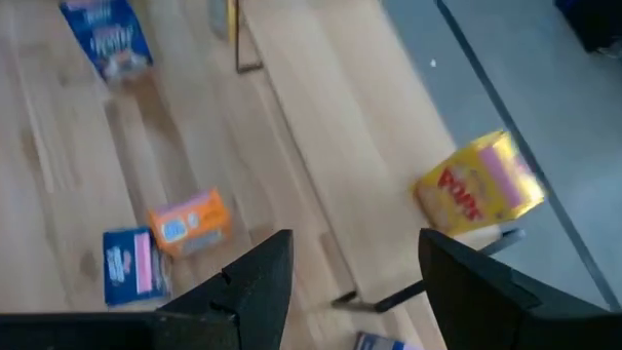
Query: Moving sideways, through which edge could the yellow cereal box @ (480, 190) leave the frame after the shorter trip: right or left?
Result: right
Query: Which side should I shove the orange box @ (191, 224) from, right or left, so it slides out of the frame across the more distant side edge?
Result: left
